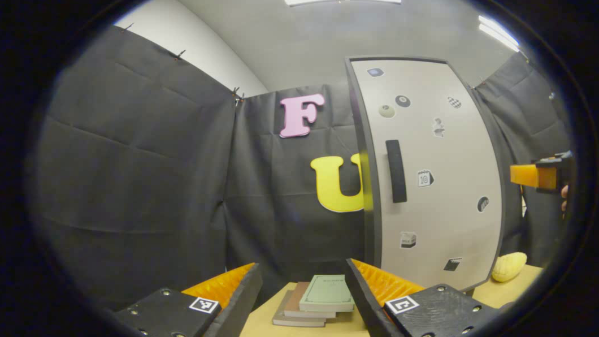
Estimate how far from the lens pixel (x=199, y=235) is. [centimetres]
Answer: about 73.8 cm
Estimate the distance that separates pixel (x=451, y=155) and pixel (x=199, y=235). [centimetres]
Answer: about 104.1 cm
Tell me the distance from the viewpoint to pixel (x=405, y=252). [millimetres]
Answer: about 307 mm
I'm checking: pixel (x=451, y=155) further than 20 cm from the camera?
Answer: yep
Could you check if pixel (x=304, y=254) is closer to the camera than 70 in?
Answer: yep
